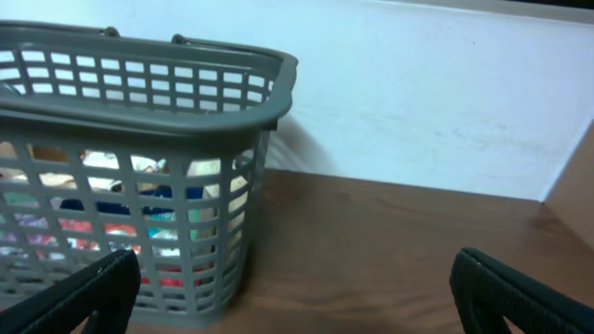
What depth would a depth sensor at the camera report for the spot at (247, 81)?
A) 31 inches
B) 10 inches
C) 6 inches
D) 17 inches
D) 17 inches
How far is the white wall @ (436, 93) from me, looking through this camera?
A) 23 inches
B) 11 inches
A) 23 inches
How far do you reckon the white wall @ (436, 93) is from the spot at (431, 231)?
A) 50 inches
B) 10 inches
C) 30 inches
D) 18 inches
B) 10 inches
